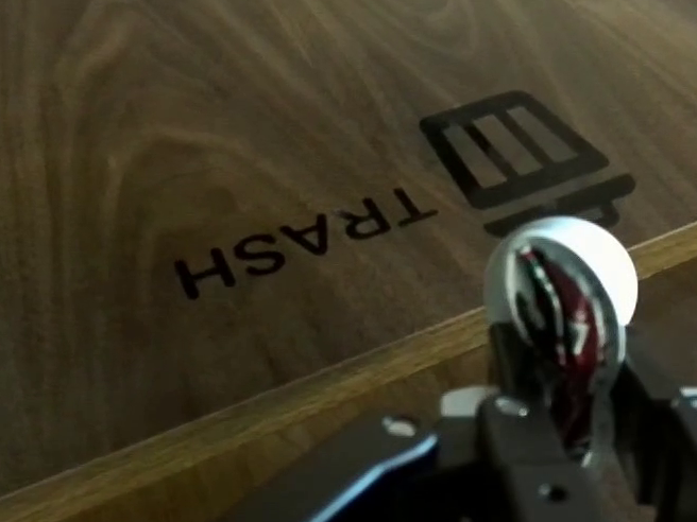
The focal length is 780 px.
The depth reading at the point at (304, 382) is 214mm.
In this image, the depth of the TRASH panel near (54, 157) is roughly 279mm.
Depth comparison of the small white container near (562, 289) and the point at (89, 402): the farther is the point at (89, 402).
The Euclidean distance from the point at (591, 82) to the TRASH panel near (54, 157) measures 197mm.
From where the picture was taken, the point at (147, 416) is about 207mm away.
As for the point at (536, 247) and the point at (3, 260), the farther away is the point at (3, 260).
